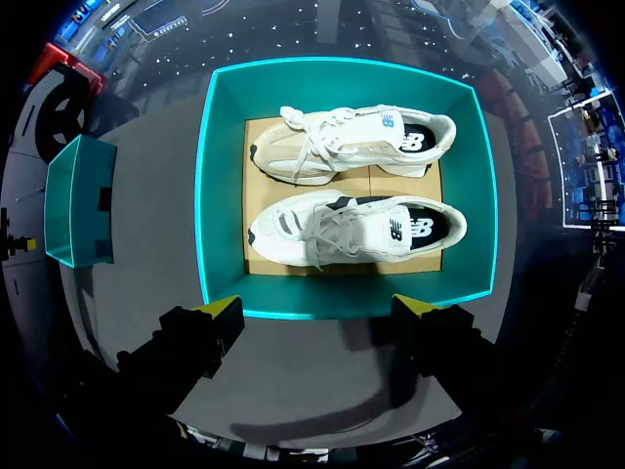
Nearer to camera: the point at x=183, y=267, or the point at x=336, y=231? point at x=336, y=231
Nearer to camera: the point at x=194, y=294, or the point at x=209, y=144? point at x=209, y=144
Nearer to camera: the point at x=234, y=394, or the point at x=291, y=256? point at x=291, y=256
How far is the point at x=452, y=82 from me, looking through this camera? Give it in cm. 18.8
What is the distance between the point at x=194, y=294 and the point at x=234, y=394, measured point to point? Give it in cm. 27.3
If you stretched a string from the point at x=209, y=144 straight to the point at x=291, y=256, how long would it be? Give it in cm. 17.3
